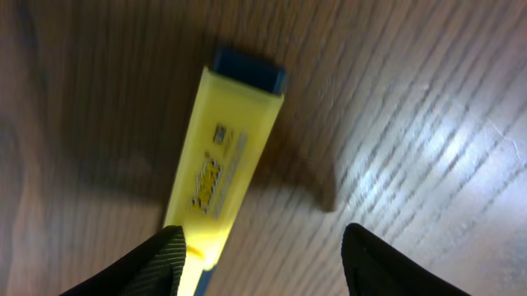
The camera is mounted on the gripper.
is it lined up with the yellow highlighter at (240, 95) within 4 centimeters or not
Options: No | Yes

No

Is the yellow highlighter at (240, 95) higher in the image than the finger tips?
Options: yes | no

yes

